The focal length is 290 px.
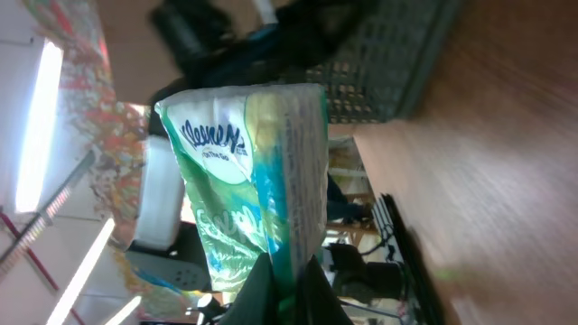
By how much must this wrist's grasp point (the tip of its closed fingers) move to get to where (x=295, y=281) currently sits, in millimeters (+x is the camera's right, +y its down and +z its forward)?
(3, -1, -13)

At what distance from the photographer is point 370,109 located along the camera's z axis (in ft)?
1.93

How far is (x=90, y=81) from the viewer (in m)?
2.91

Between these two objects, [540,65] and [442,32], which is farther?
[442,32]

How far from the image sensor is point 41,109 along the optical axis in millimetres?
2803

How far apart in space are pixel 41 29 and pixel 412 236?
3513 mm

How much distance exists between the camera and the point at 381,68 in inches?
21.10

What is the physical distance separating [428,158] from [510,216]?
198mm

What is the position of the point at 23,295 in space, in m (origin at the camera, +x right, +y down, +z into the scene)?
(-2.761, 1.413, 3.059)

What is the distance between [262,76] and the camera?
0.33 meters

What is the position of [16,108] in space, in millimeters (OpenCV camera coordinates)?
(-2564, -500, 2759)

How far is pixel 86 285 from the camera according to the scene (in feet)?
12.83

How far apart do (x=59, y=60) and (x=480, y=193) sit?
140.56 inches

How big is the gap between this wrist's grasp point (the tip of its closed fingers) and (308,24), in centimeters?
26.3

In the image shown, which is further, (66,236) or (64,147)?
(66,236)

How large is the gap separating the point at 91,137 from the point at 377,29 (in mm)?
3477

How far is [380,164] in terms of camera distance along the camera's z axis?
748mm

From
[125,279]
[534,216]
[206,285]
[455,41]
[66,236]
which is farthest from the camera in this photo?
[125,279]

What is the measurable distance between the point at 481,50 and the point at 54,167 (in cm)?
392.5

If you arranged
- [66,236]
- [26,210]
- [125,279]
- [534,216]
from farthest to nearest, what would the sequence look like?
1. [125,279]
2. [66,236]
3. [26,210]
4. [534,216]

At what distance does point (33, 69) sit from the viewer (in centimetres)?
271.4

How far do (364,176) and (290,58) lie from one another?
2.66m

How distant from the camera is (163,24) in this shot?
1.043ft

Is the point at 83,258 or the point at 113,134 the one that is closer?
the point at 113,134

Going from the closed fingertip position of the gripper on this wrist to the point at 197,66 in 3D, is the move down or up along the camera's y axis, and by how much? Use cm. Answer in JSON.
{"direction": "up", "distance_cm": 14.4}

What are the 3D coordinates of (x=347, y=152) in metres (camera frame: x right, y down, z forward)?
(0.613, -0.093, 2.960)

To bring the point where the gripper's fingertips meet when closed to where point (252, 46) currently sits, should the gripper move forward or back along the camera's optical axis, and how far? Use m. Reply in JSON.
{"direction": "forward", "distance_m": 0.233}
